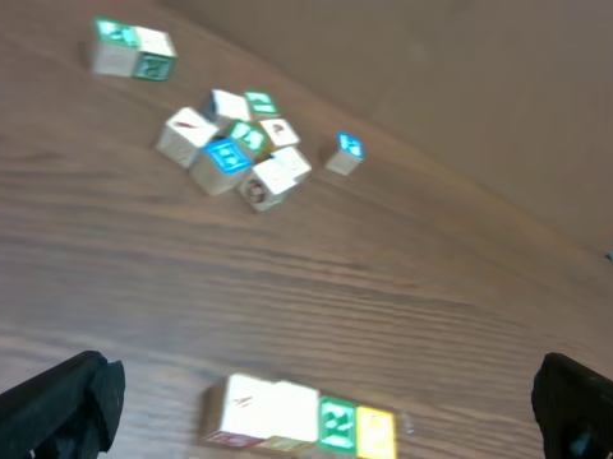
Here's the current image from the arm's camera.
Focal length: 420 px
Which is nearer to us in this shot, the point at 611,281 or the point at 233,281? point at 233,281
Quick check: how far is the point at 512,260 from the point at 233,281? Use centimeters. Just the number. 45.7
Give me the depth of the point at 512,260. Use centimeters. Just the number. 59.5
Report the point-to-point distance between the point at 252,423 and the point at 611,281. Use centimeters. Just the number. 85.1
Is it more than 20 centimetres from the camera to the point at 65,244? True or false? True
